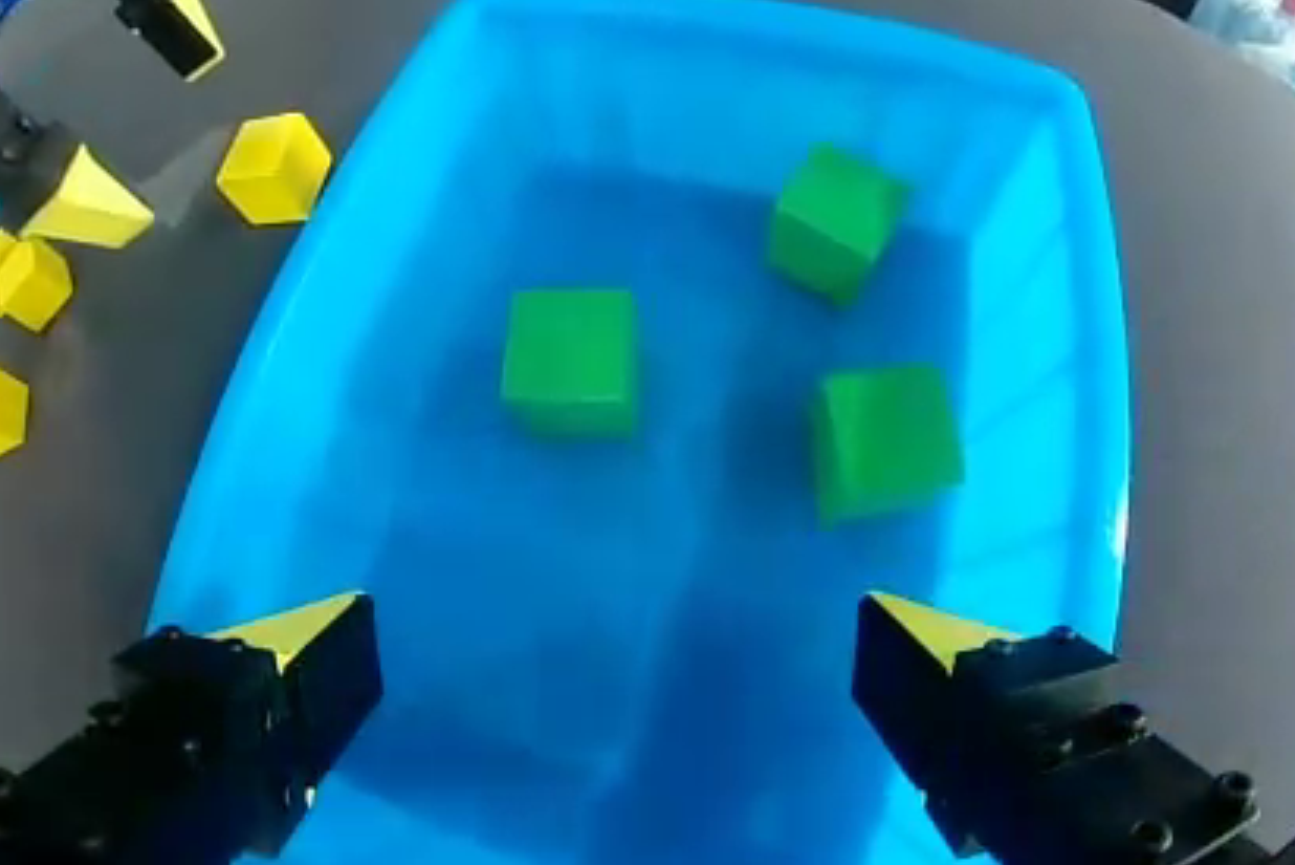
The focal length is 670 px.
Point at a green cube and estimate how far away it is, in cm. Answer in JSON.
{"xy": [573, 363], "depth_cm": 15.2}
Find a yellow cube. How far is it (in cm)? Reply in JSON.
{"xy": [275, 171], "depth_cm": 20.1}
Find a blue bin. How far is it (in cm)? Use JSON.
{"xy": [614, 841], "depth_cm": 13.7}
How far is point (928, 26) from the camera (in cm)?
23.8
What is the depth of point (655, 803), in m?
0.141
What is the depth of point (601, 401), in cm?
15.0
